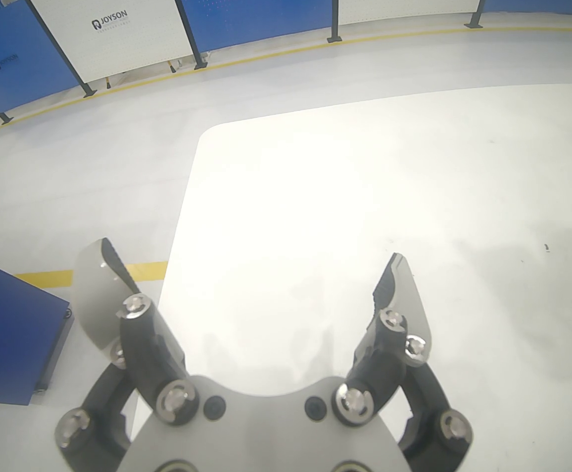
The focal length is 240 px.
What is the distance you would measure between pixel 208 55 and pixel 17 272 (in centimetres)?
290.7

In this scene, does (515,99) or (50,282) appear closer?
(515,99)

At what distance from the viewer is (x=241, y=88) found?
2.16 meters

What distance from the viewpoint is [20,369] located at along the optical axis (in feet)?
2.24

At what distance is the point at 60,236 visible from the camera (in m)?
1.34

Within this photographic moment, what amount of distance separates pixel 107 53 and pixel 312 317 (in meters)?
3.68

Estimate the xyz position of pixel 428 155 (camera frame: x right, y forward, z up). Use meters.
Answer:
(0.230, 0.397, 0.129)

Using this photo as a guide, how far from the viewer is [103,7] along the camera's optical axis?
2.08 metres

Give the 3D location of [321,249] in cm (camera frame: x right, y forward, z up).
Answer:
(4.5, 31.1, -1.8)

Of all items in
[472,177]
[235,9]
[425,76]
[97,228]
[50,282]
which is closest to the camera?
[472,177]

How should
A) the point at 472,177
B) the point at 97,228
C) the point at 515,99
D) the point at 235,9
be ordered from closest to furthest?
the point at 472,177 < the point at 515,99 < the point at 97,228 < the point at 235,9

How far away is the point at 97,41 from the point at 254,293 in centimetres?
359.7

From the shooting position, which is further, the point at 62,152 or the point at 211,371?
the point at 62,152

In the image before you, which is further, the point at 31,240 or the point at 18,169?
the point at 18,169

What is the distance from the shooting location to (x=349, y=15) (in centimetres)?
232.8

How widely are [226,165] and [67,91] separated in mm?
4231

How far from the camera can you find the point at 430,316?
252 millimetres

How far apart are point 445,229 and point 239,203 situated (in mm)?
286

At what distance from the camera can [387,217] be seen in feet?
1.09

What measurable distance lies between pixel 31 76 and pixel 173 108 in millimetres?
2268

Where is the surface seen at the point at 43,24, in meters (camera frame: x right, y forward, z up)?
(-2.545, 2.078, 2.252)

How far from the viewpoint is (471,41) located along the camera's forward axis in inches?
86.80

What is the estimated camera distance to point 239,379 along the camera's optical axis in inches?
9.00
